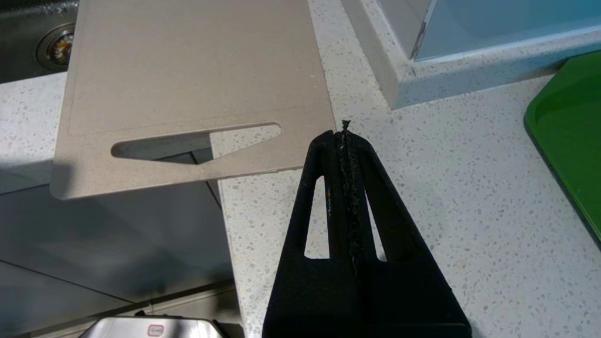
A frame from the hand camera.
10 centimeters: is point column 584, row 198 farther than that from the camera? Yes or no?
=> Yes
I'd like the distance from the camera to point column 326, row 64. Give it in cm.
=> Approx. 36.4 centimeters
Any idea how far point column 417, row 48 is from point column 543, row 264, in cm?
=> Approx. 19.0 centimeters
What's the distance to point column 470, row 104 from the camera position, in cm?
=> Approx. 34.4 centimeters
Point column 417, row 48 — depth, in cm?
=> Approx. 30.1 centimeters
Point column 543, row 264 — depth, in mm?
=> Approx. 281 millimeters
